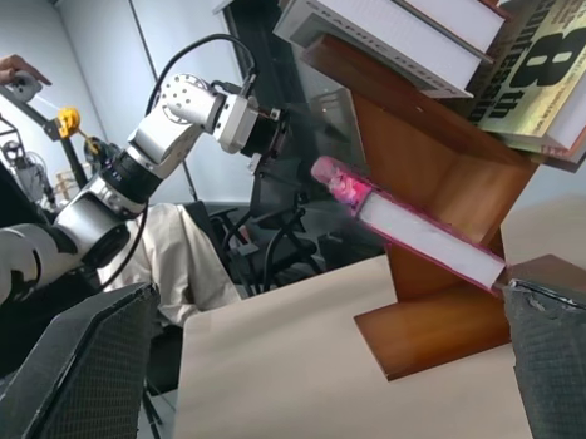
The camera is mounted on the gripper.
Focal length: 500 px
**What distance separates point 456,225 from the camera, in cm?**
52.7cm

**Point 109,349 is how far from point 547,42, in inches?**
18.7in

